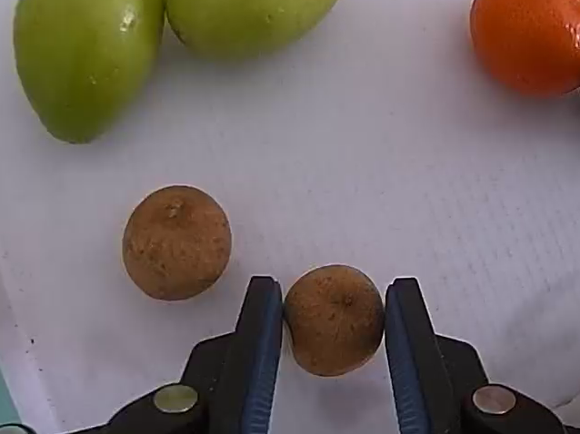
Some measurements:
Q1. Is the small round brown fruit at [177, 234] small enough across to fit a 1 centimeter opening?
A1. no

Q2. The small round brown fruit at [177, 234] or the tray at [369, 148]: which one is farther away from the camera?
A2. the tray

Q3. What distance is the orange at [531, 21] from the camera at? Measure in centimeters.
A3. 13.5 centimeters

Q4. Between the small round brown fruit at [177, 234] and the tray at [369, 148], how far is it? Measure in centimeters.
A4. 6.0 centimeters

